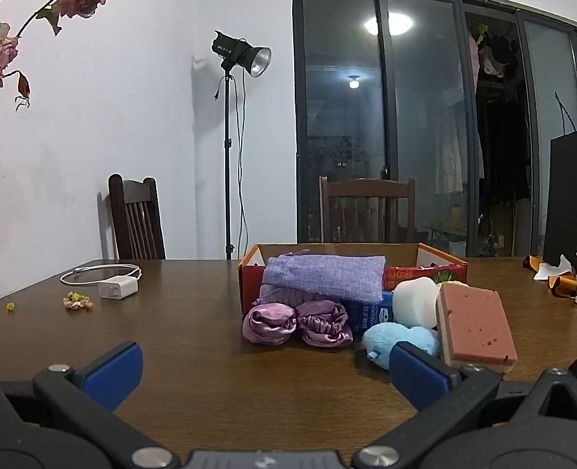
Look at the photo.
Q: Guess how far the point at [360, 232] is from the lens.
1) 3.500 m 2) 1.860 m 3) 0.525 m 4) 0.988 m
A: 2)
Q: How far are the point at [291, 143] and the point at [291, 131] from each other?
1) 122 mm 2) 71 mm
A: 2)
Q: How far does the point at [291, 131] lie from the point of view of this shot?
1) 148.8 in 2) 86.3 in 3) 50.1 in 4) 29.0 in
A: 2)
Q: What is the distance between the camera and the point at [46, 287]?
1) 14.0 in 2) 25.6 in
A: 2)
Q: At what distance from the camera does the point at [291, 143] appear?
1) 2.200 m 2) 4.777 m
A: 1)
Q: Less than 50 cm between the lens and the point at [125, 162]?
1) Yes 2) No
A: 2)
